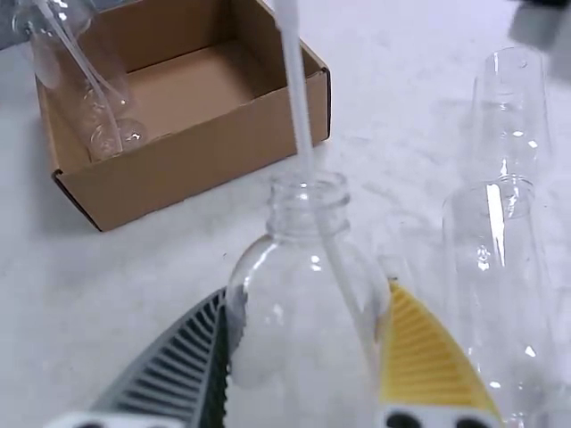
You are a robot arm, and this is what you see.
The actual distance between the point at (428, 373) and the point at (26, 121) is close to 33.7cm.
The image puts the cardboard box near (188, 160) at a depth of 23.3cm.
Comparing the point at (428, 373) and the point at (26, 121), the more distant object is the point at (26, 121).
